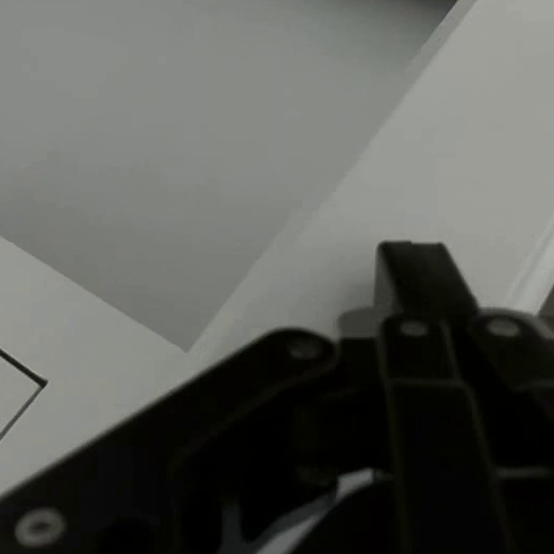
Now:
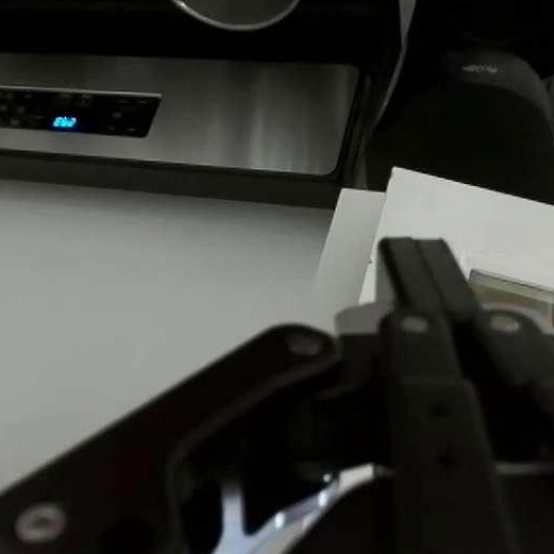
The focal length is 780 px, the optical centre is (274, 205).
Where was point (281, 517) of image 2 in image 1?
moved
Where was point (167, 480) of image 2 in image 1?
on the gripper
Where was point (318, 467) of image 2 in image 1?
on the gripper
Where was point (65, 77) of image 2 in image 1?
out of view
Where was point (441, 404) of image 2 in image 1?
on the gripper
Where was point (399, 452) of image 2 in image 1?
on the gripper
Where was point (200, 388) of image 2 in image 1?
on the gripper
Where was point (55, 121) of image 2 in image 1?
out of view
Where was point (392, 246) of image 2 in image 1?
on the gripper
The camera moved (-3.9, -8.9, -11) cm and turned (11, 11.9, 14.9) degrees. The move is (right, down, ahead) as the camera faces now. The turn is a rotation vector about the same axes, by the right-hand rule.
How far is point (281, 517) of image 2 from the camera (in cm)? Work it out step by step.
Same point in image 1: it moved, so can't triangulate
Depth by eye ≈ 11.7 cm
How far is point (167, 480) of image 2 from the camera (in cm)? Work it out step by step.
Same point in image 1: it moves with the camera, so can't triangulate
Depth by eye ≈ 9.2 cm
